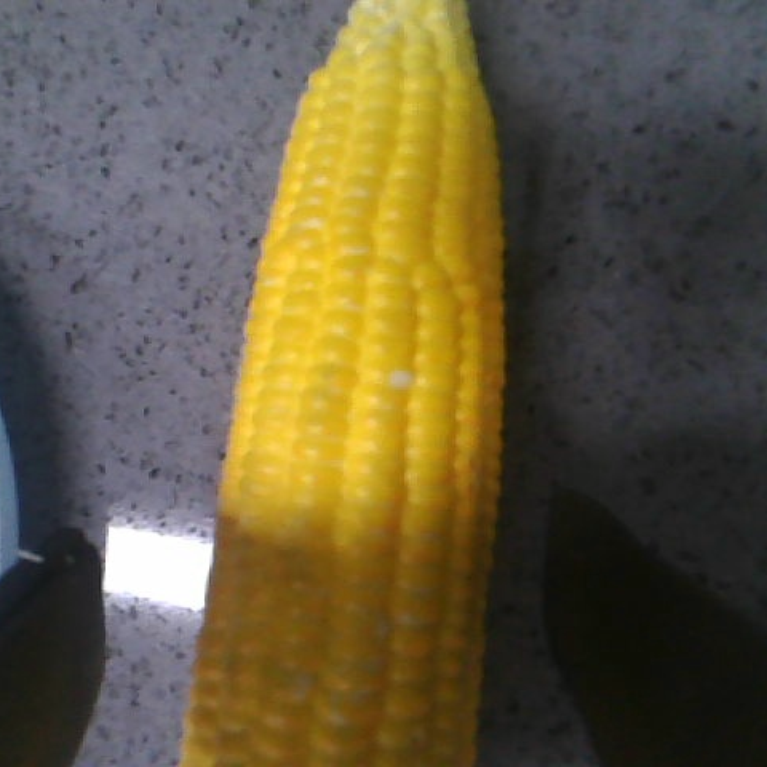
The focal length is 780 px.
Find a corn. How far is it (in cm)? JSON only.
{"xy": [341, 643], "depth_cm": 11.3}
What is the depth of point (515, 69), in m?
0.167
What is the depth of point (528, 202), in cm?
16.4
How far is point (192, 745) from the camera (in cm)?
12.1
